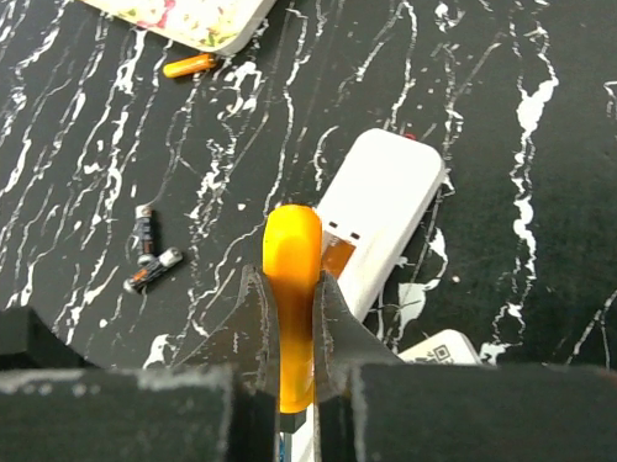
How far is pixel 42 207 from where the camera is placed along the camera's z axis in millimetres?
399

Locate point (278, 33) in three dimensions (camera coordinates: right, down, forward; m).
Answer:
(-0.021, -0.135, 0.328)

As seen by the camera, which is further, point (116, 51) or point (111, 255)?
point (116, 51)

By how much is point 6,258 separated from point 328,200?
1.013 feet

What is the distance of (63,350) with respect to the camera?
196 mm

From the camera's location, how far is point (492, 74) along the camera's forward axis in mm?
243

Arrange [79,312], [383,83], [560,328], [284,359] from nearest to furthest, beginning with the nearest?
[284,359]
[560,328]
[383,83]
[79,312]

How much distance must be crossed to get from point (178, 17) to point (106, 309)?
23.5 cm

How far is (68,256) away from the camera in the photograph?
363 millimetres

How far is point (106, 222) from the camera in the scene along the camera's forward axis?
0.35 meters

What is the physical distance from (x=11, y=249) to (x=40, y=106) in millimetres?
144

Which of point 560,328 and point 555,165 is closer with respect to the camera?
point 560,328

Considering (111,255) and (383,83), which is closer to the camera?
(383,83)

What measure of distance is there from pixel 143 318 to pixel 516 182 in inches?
9.08

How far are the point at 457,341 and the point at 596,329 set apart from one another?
0.05 meters

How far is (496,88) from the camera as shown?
240 millimetres

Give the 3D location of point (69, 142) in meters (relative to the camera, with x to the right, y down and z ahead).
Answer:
(-0.205, -0.076, 0.411)

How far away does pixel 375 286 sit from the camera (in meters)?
0.22

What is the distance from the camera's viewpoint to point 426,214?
23.7 cm

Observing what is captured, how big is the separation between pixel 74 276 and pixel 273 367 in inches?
12.22

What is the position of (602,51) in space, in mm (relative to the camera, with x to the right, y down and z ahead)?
(136, -84, 220)

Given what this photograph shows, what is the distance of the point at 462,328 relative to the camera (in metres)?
0.21

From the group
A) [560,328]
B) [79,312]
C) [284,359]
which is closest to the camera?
[284,359]
